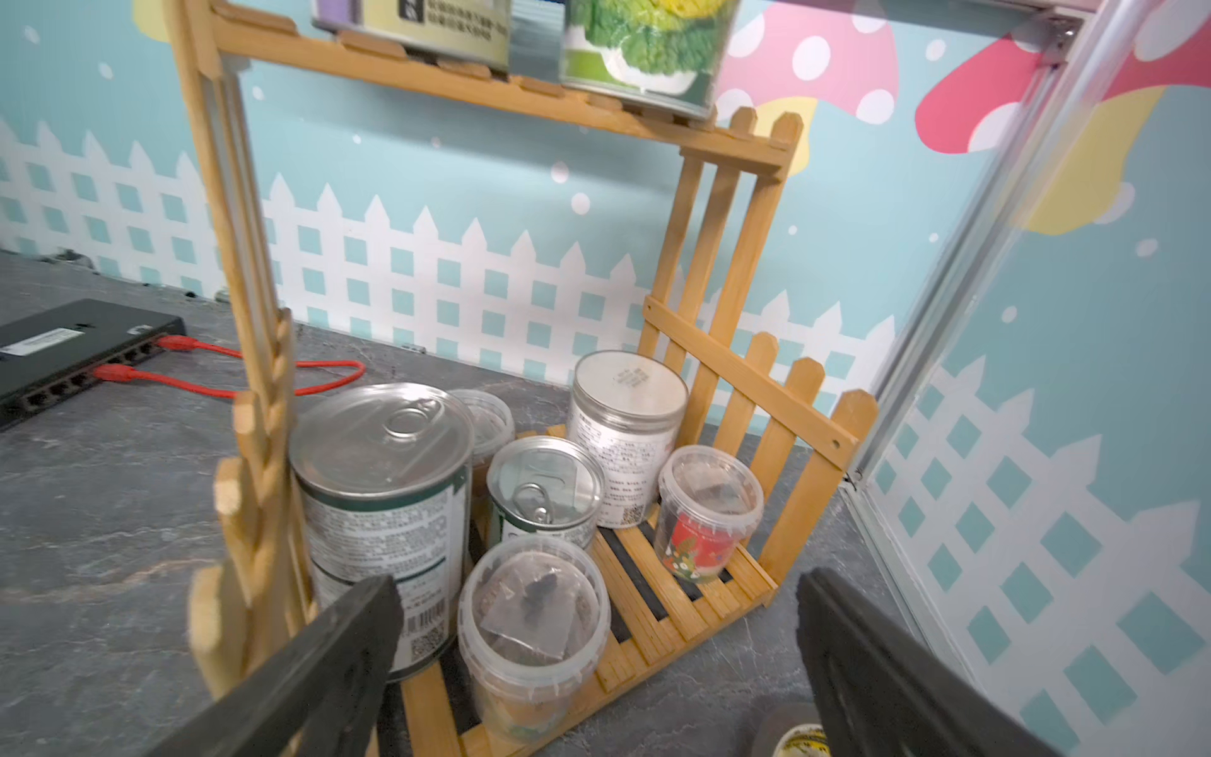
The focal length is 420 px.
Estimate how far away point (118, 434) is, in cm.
33.9
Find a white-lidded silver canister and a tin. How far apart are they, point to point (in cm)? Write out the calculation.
White-lidded silver canister: pixel (628, 395), depth ~ 30.3 cm
Tin: pixel (544, 474), depth ~ 28.1 cm
Difference across the image ~ 7.4 cm
Depth difference = 30.3 - 28.1 = 2.2 cm
Distance = sqrt(difference across the image**2 + depth difference**2) = sqrt(7.4**2 + 2.2**2) = 7.7 cm
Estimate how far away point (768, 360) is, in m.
0.305
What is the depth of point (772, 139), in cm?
26.4
